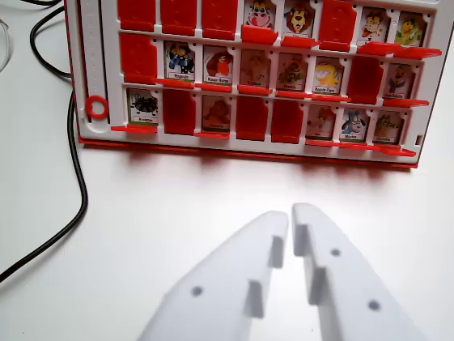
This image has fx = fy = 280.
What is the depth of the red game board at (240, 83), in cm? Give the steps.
Actual size ≈ 30.6 cm
Opposite edges: (74, 83), (439, 83)
Apparent size = 439 - 74 = 365 px
Depth = focal length * actual size / apparent size = 280 * 30.6 / 365 = 23.5 cm
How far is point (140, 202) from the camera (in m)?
0.23
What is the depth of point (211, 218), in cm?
23.3
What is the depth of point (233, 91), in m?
0.24
